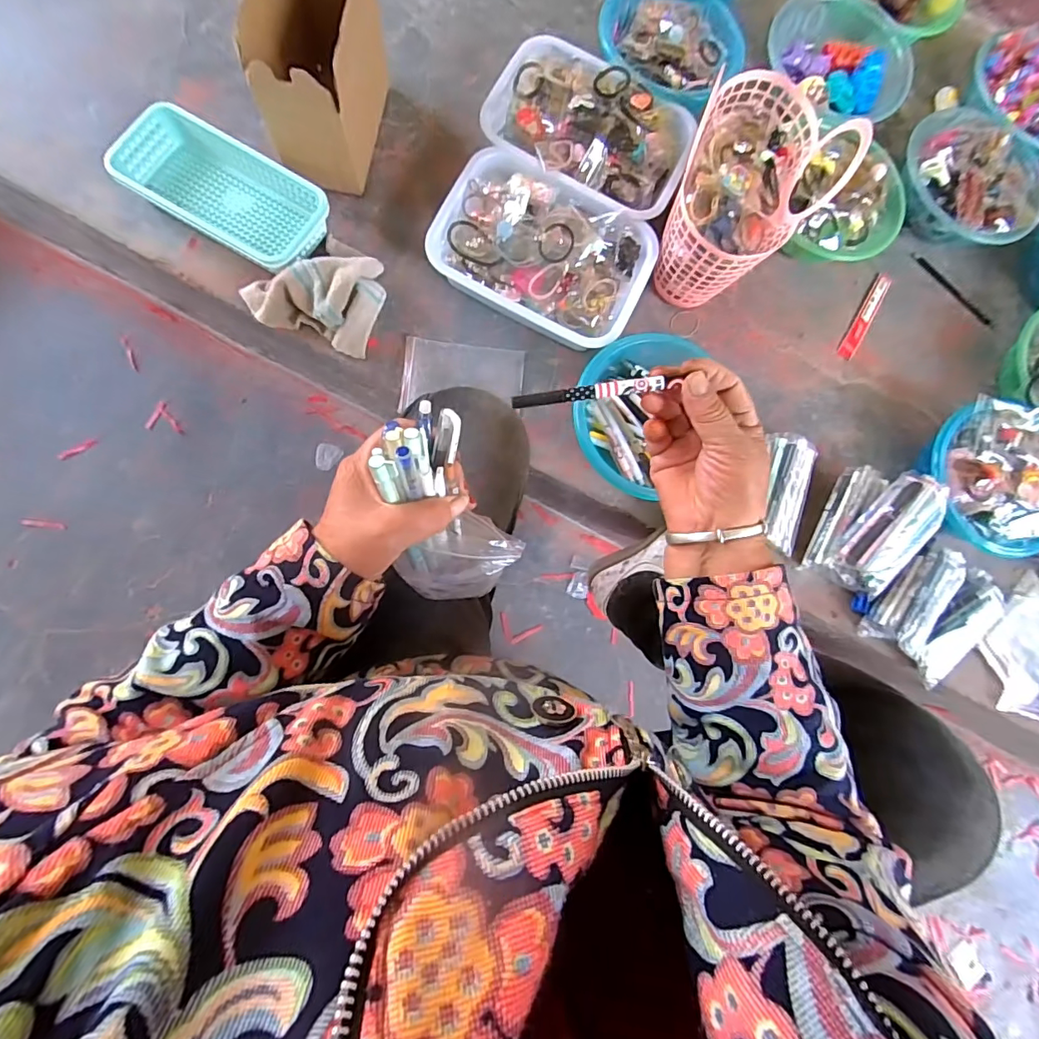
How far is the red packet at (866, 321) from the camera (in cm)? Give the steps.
Edge pixels: (886, 274), (842, 359)
Real size ~ 15.7 cm
Apparent size = sqrt((886 - 842)**2 + (359 - 274)**2) = 96 px
Focal length ~ 490 px
Distance = focal length * real size / apparent size = 490 * 15.7 / 96 = 80.1 cm
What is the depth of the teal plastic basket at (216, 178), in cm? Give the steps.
Edge pixels: (124, 131), (320, 243)
Real size ~ 30.8 cm
Apparent size = sqrt((320 - 124)**2 + (243 - 131)**2) = 226 px
Distance = focal length * real size / apparent size = 490 * 30.8 / 226 = 66.8 cm
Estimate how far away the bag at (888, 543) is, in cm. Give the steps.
Edge pixels: (936, 481), (842, 586)
Real size ~ 19.6 cm
Apparent size = sqrt((936 - 842)**2 + (586 - 481)**2) = 141 px
Distance = focal length * real size / apparent size = 490 * 19.6 / 141 = 68.1 cm
